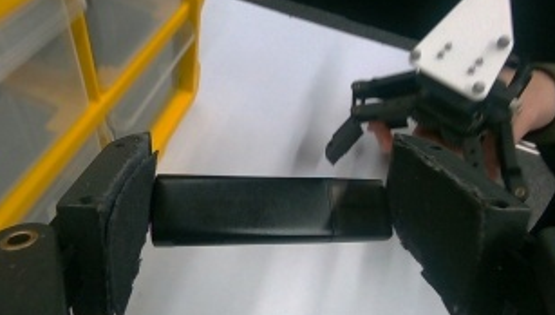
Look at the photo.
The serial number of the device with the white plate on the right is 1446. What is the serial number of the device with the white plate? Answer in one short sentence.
Its serial number is 1446.

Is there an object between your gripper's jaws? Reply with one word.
Yes

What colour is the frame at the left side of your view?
Yellow

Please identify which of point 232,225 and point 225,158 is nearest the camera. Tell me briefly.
Point 232,225, it seems.

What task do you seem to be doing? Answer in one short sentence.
I seem to be gripping a dark, oblong object above a white surface.

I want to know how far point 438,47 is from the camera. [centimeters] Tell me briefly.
Its depth is about 27.0cm.

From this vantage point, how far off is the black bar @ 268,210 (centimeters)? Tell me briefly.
Looks like 8.8cm.

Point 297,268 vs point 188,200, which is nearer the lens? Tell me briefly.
Should be point 188,200.

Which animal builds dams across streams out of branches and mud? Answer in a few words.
The beaver

